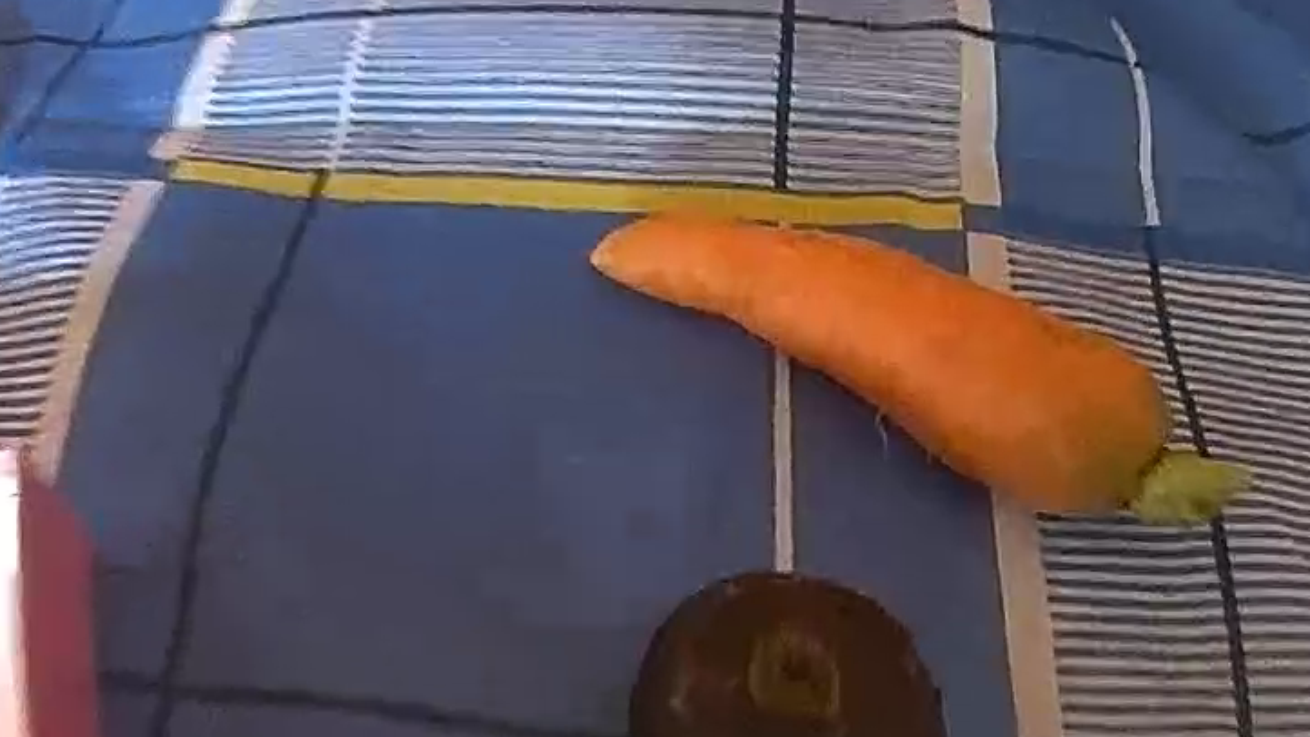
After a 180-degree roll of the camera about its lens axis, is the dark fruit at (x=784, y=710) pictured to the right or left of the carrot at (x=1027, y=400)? Right
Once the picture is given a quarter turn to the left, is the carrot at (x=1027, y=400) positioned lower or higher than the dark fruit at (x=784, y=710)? Higher
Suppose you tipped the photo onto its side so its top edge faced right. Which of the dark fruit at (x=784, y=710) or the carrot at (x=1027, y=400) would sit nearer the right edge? The carrot
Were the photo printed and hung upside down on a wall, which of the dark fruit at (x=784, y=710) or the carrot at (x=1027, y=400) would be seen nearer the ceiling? The dark fruit
